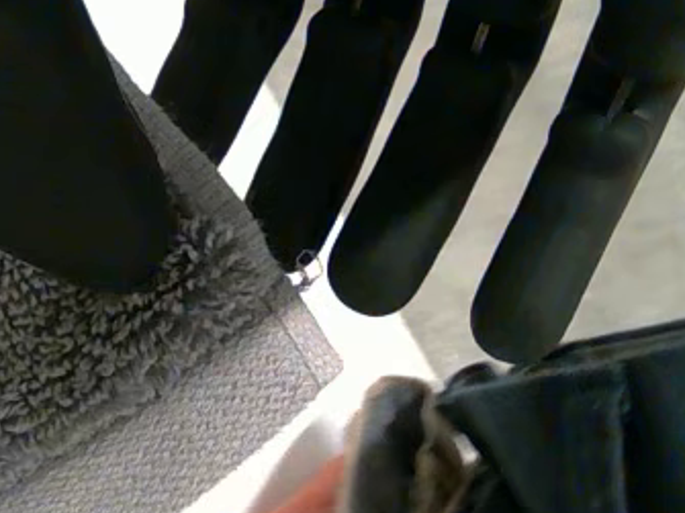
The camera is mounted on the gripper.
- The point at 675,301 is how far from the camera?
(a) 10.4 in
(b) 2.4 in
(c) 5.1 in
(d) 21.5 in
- d
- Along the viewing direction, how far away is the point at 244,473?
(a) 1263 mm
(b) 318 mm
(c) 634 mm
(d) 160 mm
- b
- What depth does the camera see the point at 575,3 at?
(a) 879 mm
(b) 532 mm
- b
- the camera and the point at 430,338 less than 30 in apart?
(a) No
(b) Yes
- b
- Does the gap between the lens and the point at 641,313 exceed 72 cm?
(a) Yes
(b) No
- b
